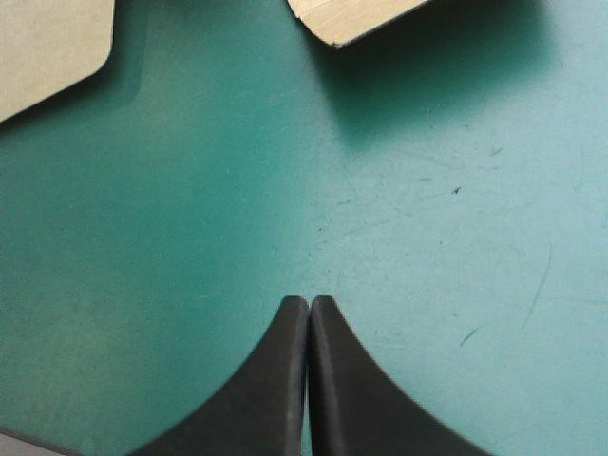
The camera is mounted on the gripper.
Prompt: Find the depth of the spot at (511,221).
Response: roughly 263 millimetres

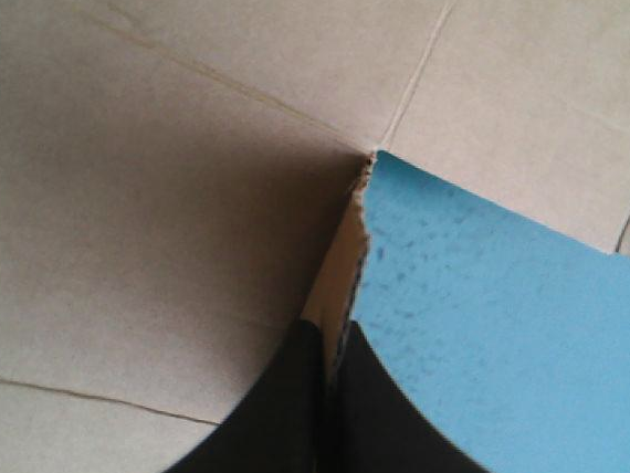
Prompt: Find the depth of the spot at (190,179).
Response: roughly 170 millimetres

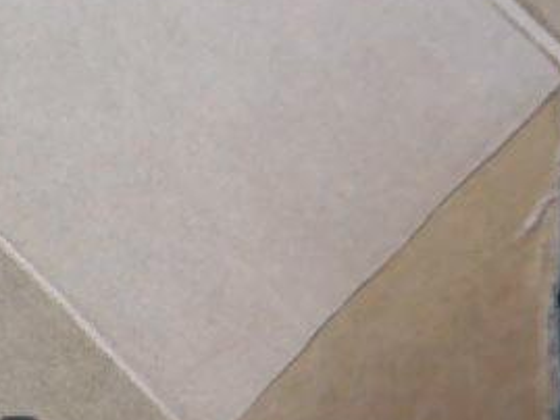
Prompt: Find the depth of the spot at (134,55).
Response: roughly 194 millimetres

